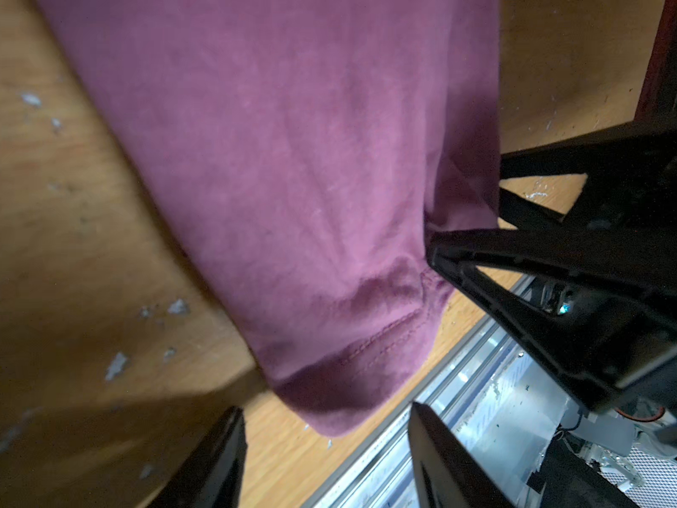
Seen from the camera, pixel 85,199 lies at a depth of 2 inches.
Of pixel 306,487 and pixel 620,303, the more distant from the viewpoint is pixel 306,487.
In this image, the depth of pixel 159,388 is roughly 3 inches.
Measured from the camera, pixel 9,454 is 2 inches away.
